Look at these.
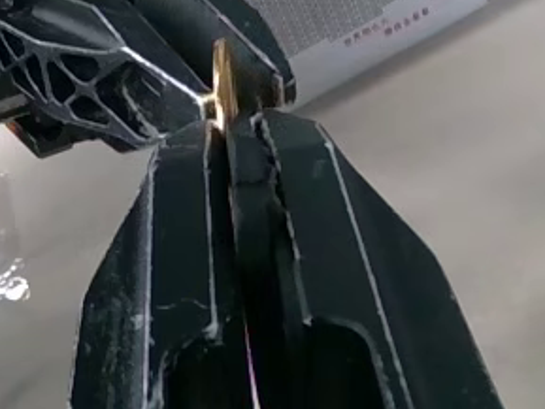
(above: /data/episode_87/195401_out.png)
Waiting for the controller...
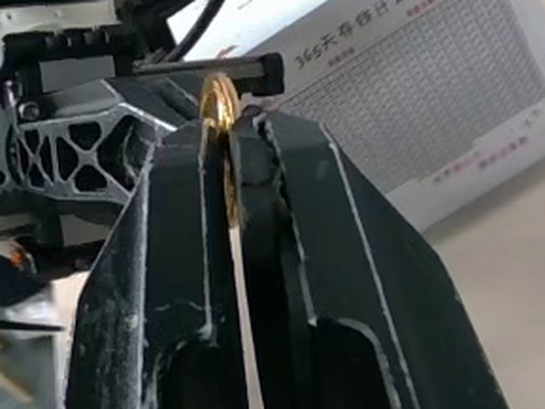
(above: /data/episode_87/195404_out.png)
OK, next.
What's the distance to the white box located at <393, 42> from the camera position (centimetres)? 38 cm
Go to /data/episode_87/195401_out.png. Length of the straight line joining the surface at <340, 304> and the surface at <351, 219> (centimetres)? 1 cm
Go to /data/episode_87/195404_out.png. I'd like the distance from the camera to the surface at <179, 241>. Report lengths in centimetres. 7 cm
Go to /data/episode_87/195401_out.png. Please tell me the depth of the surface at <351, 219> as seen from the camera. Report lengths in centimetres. 7 cm
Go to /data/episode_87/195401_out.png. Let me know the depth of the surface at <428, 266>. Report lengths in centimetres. 7 cm
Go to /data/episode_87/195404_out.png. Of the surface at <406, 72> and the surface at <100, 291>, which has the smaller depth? the surface at <100, 291>
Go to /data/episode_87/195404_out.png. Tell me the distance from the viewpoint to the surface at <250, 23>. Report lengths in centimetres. 40 cm
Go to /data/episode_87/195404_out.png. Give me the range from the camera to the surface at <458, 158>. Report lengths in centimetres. 41 cm
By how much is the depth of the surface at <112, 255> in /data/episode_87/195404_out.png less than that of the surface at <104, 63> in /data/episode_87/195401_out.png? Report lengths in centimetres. 6 cm
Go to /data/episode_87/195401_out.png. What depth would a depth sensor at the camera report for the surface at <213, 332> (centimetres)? 6 cm
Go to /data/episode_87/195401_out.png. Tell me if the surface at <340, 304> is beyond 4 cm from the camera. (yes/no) yes
